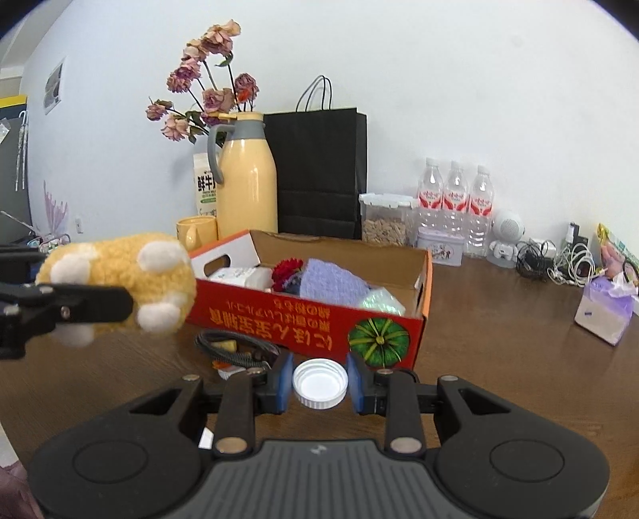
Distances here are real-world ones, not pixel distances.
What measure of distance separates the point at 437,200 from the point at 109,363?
70.0cm

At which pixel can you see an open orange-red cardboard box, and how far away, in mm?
[304,323], 295 mm

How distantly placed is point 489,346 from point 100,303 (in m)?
0.386

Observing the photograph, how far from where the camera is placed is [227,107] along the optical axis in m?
0.584

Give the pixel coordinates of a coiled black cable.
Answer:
[236,347]

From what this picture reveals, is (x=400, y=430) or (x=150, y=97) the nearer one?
(x=400, y=430)

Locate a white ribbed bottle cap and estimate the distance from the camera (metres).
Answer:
[320, 383], 0.122 metres

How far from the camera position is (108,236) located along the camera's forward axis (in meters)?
1.208

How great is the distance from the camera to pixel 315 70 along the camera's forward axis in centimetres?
64.5

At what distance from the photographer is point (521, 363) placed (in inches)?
11.42

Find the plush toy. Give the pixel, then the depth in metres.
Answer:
(120, 280), 0.118 metres

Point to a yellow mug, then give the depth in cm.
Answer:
[198, 232], 59.5 cm

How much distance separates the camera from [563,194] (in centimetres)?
54.1

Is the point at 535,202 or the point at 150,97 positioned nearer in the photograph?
the point at 535,202

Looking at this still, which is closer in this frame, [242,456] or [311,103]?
[242,456]

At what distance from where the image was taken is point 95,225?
1227mm

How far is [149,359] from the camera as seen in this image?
29.3 centimetres

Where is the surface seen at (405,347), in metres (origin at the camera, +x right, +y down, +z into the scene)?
(0.079, 0.056, 0.267)

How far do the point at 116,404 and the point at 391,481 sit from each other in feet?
0.949

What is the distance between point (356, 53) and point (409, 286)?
2.037 feet

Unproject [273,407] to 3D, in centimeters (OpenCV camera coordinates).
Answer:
(-1.6, 4.0, 9.3)

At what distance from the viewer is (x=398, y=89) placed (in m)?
0.601
